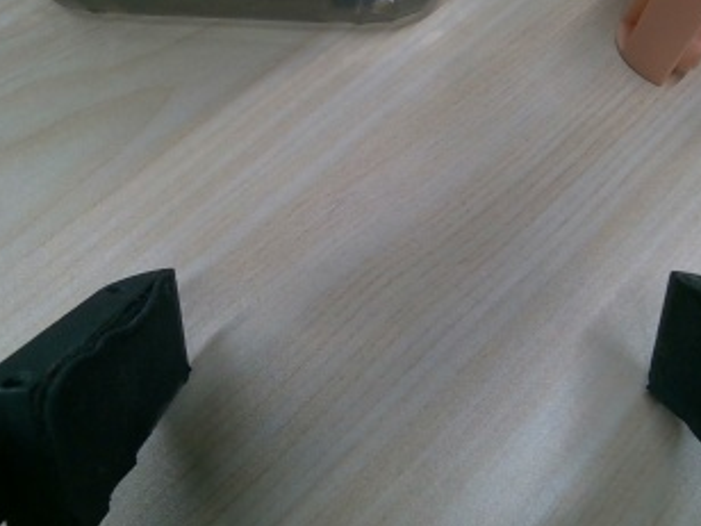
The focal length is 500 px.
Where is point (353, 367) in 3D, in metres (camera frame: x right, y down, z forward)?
(0.001, 0.021, 0.101)

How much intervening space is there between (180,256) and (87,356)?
0.053 m

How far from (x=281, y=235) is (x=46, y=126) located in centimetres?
7.2

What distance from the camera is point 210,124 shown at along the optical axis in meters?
0.130

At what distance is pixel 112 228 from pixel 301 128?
0.169 ft

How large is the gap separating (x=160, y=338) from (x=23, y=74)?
0.107m

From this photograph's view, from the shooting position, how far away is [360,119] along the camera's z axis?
0.129 m

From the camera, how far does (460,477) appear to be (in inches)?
3.57

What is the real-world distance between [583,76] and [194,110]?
10.5 cm

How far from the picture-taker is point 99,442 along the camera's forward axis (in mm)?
64

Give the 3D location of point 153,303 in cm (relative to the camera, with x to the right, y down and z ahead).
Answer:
(-3.0, 0.6, 7.8)

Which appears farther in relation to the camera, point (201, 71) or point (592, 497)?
point (201, 71)

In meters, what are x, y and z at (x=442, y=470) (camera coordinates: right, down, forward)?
(0.017, 0.039, 0.091)

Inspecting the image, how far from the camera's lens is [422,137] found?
125mm

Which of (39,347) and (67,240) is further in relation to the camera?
(67,240)

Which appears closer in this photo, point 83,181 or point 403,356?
point 403,356

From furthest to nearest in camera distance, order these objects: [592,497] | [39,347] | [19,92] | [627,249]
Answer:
[19,92], [627,249], [592,497], [39,347]

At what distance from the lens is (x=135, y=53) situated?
143 mm

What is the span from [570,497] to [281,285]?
7.1 cm

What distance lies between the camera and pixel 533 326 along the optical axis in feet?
0.336

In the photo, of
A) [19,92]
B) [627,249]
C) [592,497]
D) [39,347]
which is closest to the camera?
[39,347]

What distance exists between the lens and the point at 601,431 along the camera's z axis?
9.3 cm

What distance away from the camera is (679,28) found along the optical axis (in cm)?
11.9
